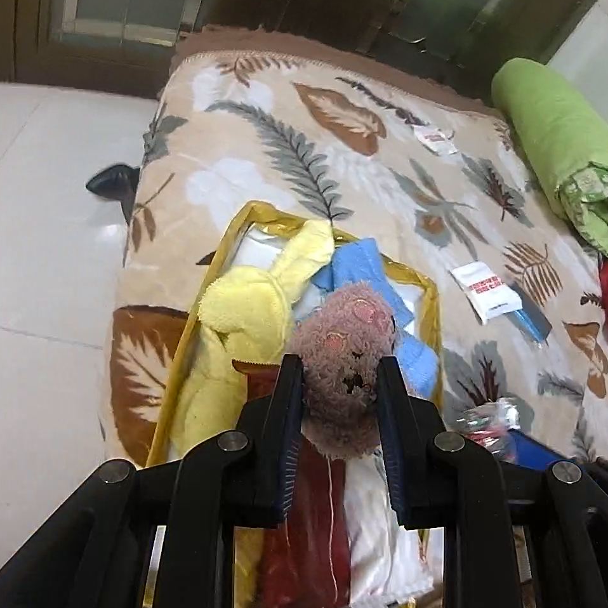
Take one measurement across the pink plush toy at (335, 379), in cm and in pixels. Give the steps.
Real size: about 6.1 cm
Endpoints: (323, 453), (351, 284)
Size in pixels = sqrt((351 - 323)^2 + (453 - 284)^2) = 171 px
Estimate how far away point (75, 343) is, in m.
0.582
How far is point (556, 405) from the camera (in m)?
0.400
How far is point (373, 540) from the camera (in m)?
0.195
